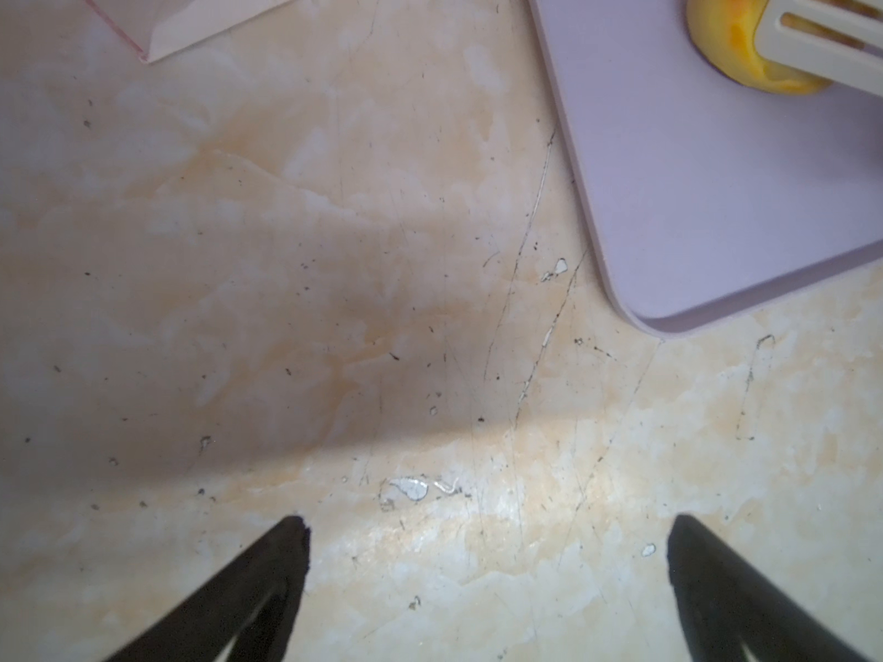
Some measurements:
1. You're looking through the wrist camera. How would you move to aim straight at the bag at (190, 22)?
Left by 111 mm, up by 121 mm.
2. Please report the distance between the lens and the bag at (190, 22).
~142 mm.
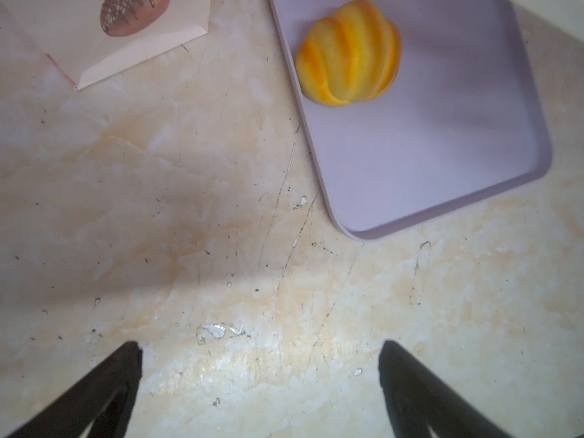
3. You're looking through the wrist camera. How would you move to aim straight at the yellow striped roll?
Right by 68 mm, up by 106 mm.
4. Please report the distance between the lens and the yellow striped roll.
~179 mm.
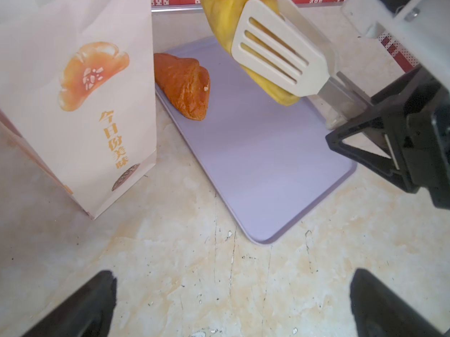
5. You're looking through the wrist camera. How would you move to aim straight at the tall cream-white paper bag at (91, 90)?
Left by 104 mm, up by 41 mm.
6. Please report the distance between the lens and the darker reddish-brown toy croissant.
~403 mm.
